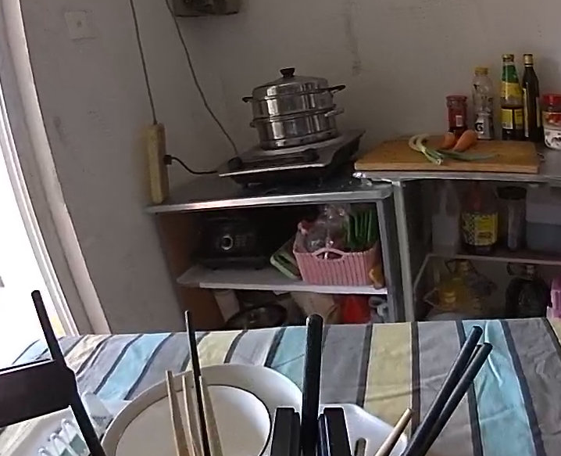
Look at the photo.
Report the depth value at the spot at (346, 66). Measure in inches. 59.7 inches.
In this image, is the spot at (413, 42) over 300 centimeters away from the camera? No.
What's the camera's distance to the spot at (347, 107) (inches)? 61.4 inches.
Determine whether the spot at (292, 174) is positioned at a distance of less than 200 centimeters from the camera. Yes.
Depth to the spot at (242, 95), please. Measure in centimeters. 169.5 centimeters.
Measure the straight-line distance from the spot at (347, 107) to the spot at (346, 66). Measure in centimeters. 14.1 centimeters.
